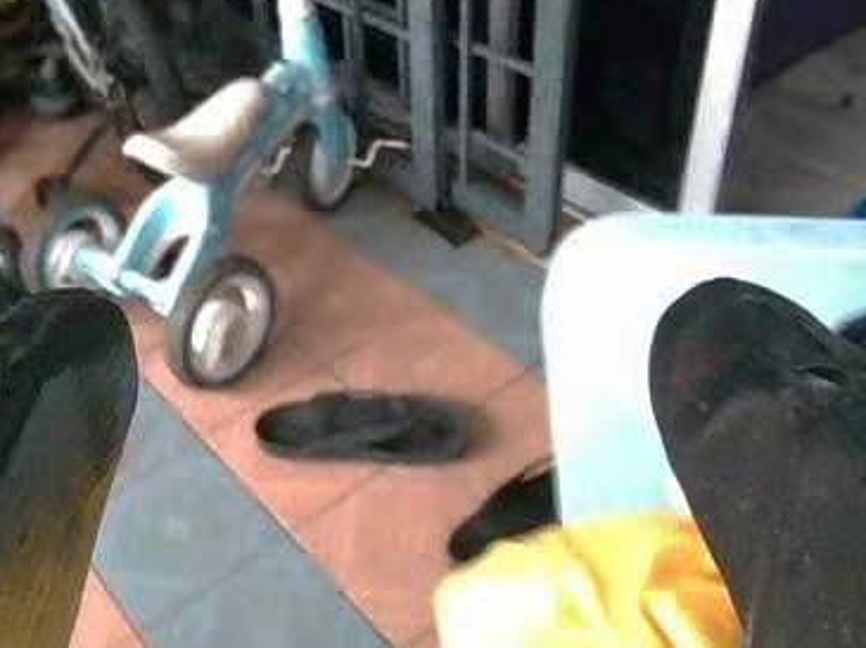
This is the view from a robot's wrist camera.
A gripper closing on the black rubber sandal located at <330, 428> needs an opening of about 0.073 m.
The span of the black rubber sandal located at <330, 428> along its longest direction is 0.238 m.
